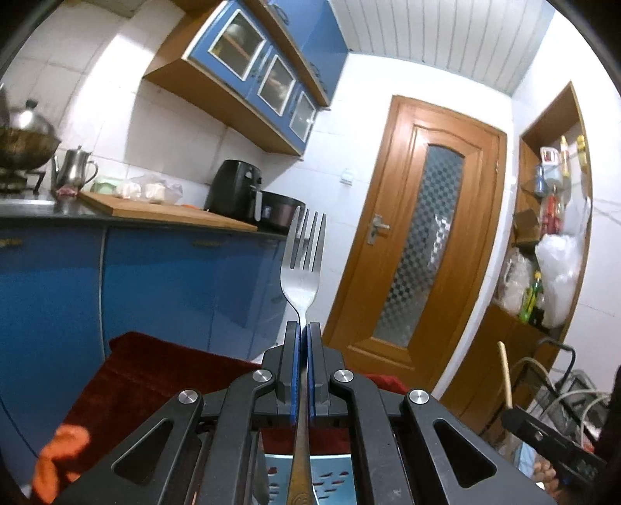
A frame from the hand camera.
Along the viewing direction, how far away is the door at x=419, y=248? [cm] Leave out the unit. 130.6
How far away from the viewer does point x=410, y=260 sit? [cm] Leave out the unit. 132.8
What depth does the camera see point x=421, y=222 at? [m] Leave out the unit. 1.291
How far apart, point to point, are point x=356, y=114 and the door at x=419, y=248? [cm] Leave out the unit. 98.0
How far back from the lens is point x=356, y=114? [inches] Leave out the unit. 53.8
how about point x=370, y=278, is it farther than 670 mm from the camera Yep.
